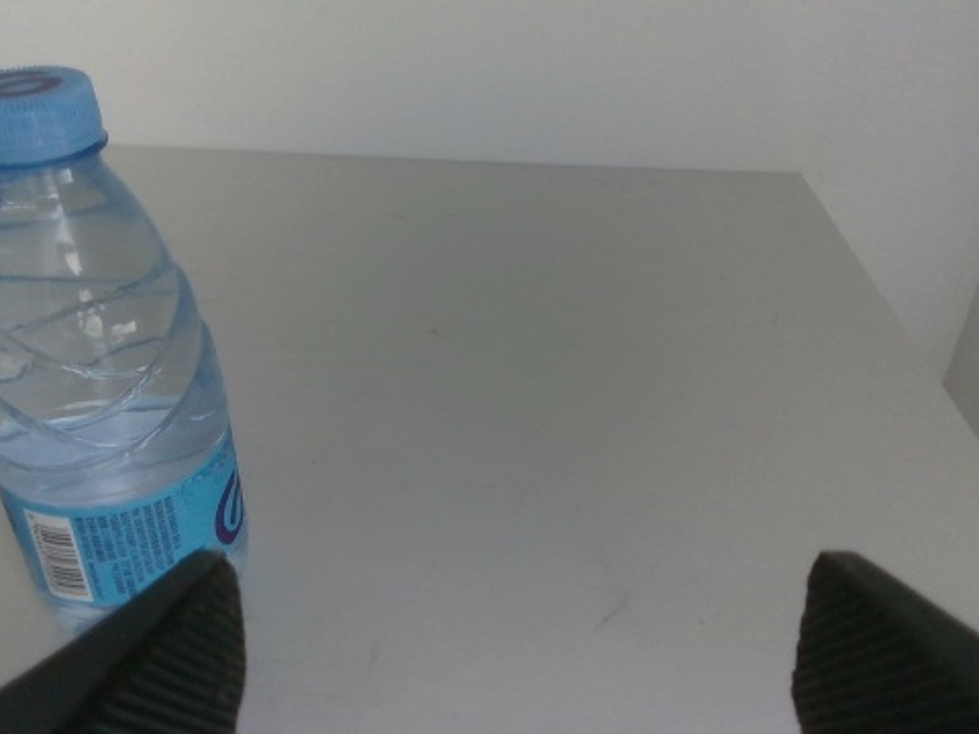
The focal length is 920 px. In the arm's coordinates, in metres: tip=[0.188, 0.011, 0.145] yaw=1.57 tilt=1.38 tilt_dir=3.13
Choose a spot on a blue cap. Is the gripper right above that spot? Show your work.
Blue cap: pixel (25, 113)
Spot straight below the gripper: below the image
Error right in the image ≈ -0.106 m
Error up in the image ≈ 0.116 m
Image right, in the arm's axes = (cos(yaw), sin(yaw)) = (cos(1.57), sin(1.57)) = (0.001, 1.000)
Image up, in the arm's axes = (-sin(yaw), cos(yaw)) = (-1.000, 0.001)
Move = error right × image right + error up × image up = -0.106 × (0.001, 1.000) + 0.116 × (-1.000, 0.001) = (-0.116, -0.106) m
New position = tip + move = (0.188, 0.011) + (-0.116, -0.106) = (0.072, -0.095) m
Length of the move = √((-0.116)² + (-0.106)²) = 0.157 m
Lined up (within 0.02 m)? 0.157 ≥ 0.02, so no
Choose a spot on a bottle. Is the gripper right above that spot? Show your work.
Bottle: pixel (90, 365)
Spot straight below the gripper: below the image
Error right in the image ≈ -0.099 m
Error up in the image ≈ 0.107 m
Image right, in the arm's axes = (cos(yaw), sin(yaw)) = (cos(1.57), sin(1.57)) = (0.001, 1.000)
Image up, in the arm's axes = (-sin(yaw), cos(yaw)) = (-1.000, 0.001)
Move = error right × image right + error up × image up = -0.099 × (0.001, 1.000) + 0.107 × (-1.000, 0.001) = (-0.107, -0.099) m
New position = tip + move = (0.188, 0.011) + (-0.107, -0.099) = (0.081, -0.088) m
Length of the move = √((-0.107)² + (-0.099)²) = 0.146 m
Lined up (within 0.02 m)? 0.146 ≥ 0.02, so no
